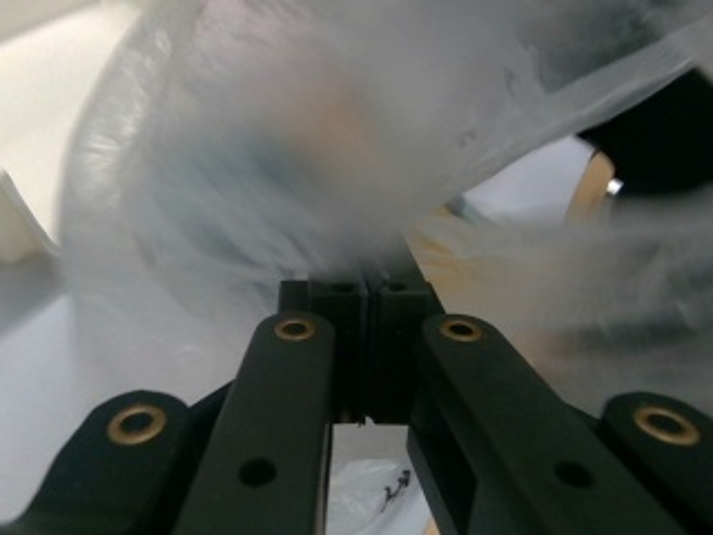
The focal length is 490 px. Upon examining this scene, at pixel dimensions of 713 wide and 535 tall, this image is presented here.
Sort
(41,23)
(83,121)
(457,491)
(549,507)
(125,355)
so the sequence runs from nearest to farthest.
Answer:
1. (549,507)
2. (457,491)
3. (125,355)
4. (83,121)
5. (41,23)

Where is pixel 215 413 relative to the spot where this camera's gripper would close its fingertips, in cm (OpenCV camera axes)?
(-2.1, 1.9, -4.4)

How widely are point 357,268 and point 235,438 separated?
0.052 metres

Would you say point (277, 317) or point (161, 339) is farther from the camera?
point (161, 339)

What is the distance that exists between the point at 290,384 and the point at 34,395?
0.230 m

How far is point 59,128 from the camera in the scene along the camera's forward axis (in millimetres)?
329

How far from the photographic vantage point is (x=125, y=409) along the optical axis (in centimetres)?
6.1

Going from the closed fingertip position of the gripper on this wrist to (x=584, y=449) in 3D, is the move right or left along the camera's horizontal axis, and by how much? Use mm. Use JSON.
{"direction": "right", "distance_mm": 25}

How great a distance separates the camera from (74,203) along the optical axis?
28.9cm

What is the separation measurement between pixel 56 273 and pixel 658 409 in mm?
297

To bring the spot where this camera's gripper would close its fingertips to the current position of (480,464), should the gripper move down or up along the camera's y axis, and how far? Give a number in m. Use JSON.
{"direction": "down", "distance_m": 0.021}

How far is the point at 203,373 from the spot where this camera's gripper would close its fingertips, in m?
0.177

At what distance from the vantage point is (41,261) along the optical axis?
270 millimetres

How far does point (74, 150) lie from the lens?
315 millimetres

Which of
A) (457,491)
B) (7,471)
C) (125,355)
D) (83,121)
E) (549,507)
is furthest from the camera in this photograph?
(83,121)

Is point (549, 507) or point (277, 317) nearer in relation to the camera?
point (549, 507)

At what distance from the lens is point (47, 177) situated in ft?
0.994

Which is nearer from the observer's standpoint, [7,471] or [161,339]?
[7,471]

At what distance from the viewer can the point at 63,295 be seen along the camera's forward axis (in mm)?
263

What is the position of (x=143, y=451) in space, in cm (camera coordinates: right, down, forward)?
(-2.5, 2.2, 5.4)

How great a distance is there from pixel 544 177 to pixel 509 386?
17.23 inches

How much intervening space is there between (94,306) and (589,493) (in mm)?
276

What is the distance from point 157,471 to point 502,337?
53 mm

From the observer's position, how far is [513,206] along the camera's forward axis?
0.425 metres

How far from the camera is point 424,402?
8.1 centimetres

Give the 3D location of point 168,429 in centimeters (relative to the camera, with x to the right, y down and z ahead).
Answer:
(-2.3, 2.0, 5.8)

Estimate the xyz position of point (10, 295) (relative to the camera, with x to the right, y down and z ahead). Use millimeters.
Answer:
(-193, 16, 253)
